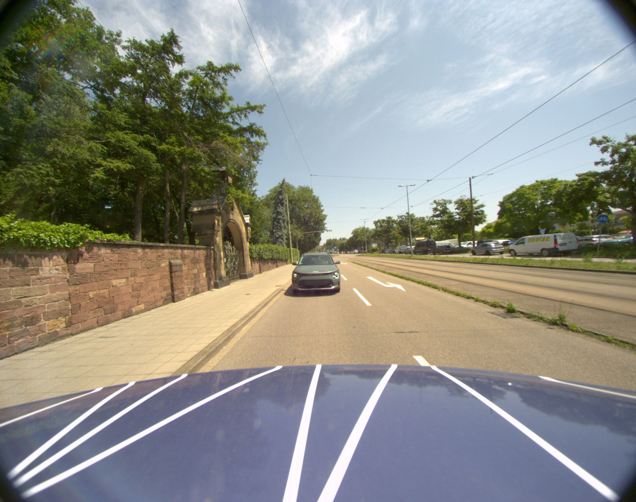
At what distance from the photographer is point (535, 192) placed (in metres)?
45.8

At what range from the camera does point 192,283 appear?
27.9 ft

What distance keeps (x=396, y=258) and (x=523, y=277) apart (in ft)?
76.2

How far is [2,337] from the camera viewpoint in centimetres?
344

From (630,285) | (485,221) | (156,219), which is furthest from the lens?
(485,221)

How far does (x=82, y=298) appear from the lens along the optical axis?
4630mm

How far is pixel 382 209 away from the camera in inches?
866

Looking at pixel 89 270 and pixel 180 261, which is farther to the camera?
pixel 180 261

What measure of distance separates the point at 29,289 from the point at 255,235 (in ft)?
41.2

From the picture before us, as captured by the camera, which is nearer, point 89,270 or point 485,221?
point 89,270

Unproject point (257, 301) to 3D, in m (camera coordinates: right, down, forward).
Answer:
(-2.11, 1.64, 7.66)

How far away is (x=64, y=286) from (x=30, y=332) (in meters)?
0.90

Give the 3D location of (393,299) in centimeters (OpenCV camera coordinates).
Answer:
(255, 157, 770)

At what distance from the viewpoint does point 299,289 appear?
7.63 m

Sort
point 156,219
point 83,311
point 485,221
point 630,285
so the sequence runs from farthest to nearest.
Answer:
point 485,221 → point 156,219 → point 630,285 → point 83,311

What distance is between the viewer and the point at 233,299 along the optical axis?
27.0 feet

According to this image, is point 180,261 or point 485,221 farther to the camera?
point 485,221

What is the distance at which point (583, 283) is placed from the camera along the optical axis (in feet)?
26.3

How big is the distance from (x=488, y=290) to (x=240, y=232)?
12.7 m

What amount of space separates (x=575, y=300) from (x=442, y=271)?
8.48 metres

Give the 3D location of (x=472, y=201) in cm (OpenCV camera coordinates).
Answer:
(2218, -756, 3235)

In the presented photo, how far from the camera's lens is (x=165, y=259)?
7.19 metres

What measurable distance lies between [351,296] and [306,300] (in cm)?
175
